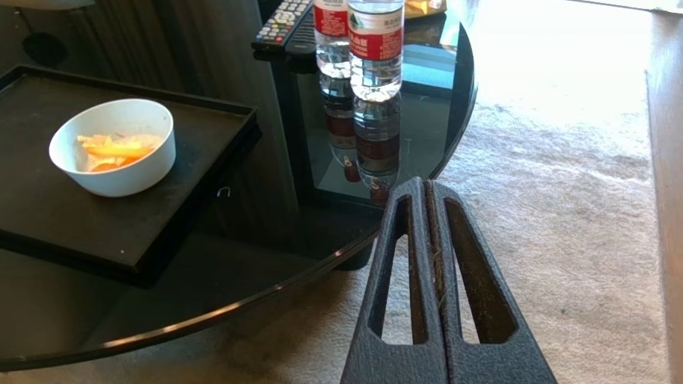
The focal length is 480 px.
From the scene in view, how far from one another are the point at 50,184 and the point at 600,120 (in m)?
1.244

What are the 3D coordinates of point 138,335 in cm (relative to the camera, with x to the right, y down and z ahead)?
(-16.9, 12.1, 41.8)

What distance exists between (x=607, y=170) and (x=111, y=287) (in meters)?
1.104

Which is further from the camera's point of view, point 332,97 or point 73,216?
point 332,97

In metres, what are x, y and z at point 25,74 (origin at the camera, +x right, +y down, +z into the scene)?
(-0.425, -0.159, 0.702)

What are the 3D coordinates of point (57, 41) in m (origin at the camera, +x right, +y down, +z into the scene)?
(-0.422, -0.225, 0.773)

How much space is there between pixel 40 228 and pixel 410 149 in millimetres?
390

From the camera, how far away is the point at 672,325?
84.0cm

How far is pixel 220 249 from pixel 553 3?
1681mm

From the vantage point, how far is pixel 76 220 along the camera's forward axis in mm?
509

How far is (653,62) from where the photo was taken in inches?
55.59

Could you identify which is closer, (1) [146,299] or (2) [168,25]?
(1) [146,299]

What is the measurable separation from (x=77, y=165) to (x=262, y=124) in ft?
0.665

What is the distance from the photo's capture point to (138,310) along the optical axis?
0.434 metres

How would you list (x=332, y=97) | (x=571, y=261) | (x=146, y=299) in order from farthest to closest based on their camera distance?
1. (x=571, y=261)
2. (x=332, y=97)
3. (x=146, y=299)

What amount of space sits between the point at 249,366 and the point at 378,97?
53.2cm

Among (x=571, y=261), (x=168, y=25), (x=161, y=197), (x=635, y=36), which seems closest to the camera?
(x=161, y=197)

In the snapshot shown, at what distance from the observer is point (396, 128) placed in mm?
581

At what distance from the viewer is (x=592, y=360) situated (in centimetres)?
80.8

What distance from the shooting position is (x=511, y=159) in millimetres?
1188

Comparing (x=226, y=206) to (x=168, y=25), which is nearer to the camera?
(x=226, y=206)

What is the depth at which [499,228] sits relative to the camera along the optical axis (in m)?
1.040

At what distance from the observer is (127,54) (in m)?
0.743
